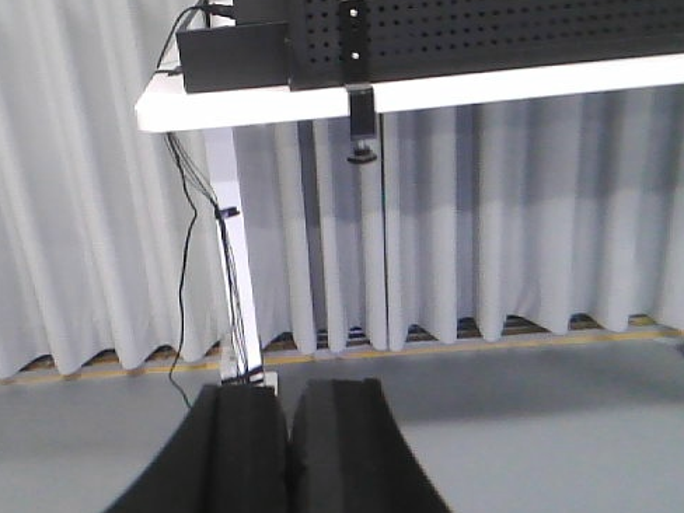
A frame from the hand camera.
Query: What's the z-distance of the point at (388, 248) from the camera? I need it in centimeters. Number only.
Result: 163.0
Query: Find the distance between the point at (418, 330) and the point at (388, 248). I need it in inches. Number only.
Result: 11.6
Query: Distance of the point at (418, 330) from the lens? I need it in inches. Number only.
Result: 71.5
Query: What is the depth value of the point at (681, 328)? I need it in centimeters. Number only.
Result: 179.9
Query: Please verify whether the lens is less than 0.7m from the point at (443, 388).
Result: No.
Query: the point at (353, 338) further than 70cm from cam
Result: Yes.
